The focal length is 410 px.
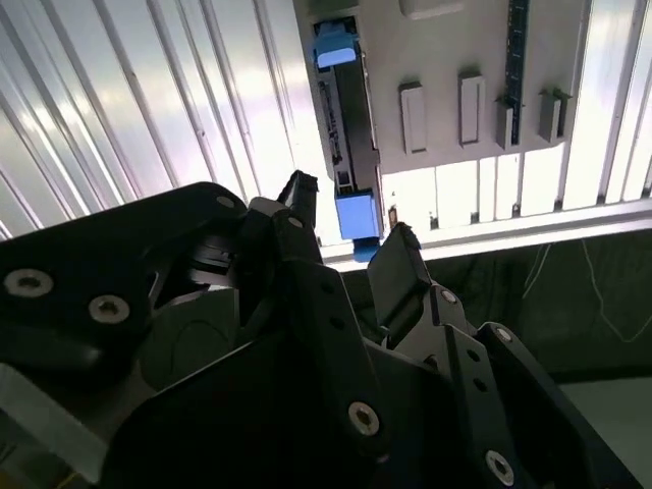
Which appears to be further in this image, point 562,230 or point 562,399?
point 562,230

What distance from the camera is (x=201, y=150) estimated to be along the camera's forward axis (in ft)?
1.20

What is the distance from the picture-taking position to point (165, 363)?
0.250ft

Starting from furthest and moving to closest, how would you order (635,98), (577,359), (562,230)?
1. (577,359)
2. (562,230)
3. (635,98)

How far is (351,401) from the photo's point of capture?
2.65 inches

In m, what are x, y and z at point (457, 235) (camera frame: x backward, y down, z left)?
(-0.409, -0.006, -0.135)

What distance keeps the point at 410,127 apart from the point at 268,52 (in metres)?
0.13

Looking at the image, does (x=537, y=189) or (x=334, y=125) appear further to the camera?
(x=537, y=189)

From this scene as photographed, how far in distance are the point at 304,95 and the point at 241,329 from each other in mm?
277

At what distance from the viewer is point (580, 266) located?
1447 mm

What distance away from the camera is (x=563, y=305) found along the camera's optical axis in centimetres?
154.6

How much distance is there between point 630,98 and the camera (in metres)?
0.33

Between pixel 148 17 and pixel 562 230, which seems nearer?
pixel 148 17

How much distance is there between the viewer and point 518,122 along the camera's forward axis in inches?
12.41

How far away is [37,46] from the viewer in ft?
1.05

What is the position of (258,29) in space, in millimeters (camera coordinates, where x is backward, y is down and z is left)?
(-310, -164, 51)

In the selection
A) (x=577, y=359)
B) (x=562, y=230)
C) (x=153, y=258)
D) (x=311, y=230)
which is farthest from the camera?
(x=577, y=359)

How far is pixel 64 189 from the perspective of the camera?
0.39m

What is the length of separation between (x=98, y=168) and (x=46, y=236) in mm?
351

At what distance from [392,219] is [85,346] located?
1.178 feet

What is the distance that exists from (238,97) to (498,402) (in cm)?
31.8

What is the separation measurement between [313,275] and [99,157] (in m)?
0.36

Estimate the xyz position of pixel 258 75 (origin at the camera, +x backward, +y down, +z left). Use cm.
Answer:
(-32.9, -13.6, 5.4)
